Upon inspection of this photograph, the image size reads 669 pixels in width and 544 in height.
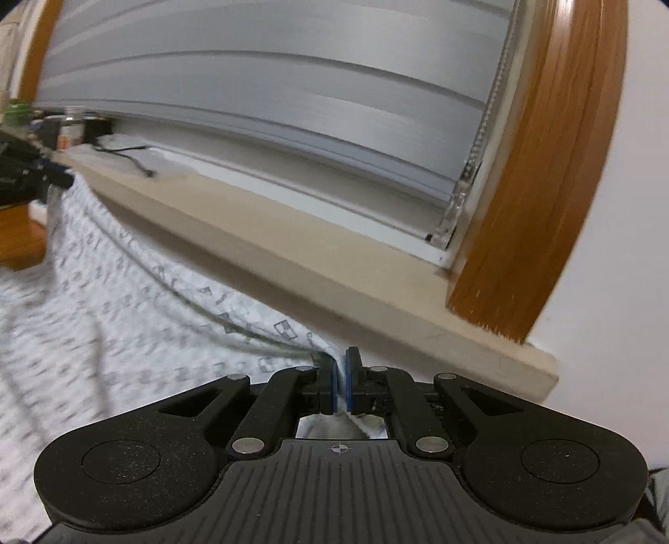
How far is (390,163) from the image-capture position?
0.991 feet

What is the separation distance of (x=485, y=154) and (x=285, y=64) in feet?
0.807

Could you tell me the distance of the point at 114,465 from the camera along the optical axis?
4.1 centimetres

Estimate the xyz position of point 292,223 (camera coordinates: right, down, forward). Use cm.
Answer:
(-4.6, -5.4, 30.8)

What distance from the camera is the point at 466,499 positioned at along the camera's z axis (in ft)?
0.133

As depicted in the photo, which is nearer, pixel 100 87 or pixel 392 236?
pixel 392 236

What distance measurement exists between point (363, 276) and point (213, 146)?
30.7 cm

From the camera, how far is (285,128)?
326mm

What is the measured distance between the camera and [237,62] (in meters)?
0.321

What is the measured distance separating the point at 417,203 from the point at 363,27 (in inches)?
8.31

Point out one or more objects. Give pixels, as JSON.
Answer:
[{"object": "garment", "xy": [104, 301]}]

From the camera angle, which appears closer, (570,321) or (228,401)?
(228,401)

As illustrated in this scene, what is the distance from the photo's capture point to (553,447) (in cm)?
4.8

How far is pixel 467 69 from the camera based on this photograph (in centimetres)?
24.8

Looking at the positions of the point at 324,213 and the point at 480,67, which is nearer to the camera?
the point at 480,67

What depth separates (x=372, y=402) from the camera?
92 millimetres

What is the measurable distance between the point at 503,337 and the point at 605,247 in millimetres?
117

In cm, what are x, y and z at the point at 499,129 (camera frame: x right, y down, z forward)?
(13.9, -12.9, 22.8)
